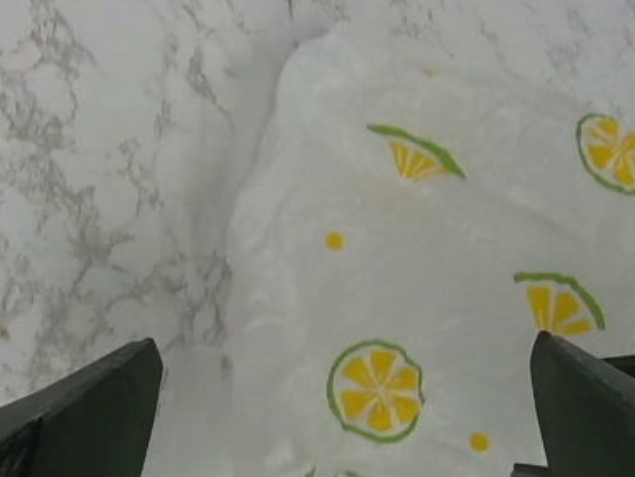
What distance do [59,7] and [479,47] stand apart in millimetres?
304

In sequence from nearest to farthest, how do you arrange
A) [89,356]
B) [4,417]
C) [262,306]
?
[4,417]
[89,356]
[262,306]

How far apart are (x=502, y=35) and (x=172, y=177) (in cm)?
29.9

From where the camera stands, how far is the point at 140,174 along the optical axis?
15.16 inches

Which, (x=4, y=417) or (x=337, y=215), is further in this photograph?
(x=337, y=215)

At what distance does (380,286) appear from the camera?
0.40 m

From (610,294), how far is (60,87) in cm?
35.3

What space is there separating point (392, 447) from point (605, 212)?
0.659 feet

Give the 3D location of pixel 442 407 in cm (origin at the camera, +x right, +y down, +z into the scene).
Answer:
(7.5, 10.1, 38.3)

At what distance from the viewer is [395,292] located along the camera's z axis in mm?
402

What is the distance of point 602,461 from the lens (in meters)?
0.10

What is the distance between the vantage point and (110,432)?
0.392ft

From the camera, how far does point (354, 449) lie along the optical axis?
0.34 meters

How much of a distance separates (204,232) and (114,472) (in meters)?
0.28

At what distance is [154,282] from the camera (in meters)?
0.38

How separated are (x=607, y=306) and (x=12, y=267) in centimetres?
35.1

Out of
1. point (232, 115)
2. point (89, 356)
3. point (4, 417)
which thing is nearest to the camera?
point (4, 417)

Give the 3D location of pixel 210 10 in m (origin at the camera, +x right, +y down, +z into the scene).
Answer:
(-0.067, -0.143, 0.422)

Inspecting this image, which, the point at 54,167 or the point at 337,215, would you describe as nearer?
the point at 54,167

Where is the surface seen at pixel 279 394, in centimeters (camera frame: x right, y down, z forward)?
(-2.1, 8.5, 35.3)

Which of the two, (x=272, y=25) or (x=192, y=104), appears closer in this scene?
(x=192, y=104)

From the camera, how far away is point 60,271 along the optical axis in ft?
1.17

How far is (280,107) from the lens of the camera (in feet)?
1.30
